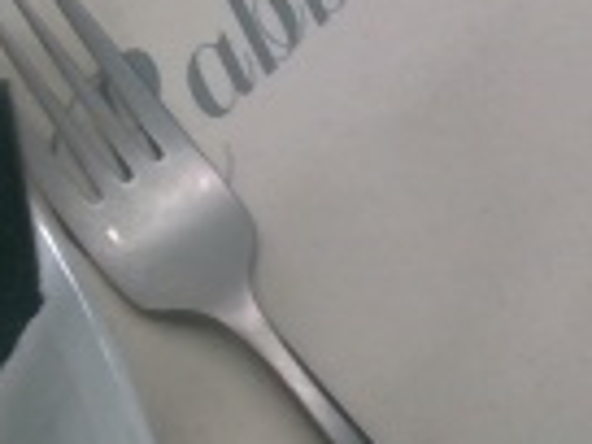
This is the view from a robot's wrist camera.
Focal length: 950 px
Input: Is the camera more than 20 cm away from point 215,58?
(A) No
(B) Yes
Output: (A)
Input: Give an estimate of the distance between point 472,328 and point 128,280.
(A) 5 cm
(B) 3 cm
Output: (A)
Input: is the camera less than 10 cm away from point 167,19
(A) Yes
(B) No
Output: (B)
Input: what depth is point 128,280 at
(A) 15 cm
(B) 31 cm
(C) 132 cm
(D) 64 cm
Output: (A)
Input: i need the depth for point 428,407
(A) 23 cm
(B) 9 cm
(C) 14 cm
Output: (C)
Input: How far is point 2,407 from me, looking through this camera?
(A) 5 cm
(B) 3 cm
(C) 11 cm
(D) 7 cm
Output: (C)
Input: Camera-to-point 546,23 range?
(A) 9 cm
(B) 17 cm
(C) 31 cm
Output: (B)
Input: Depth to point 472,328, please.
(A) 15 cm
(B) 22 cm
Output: (A)
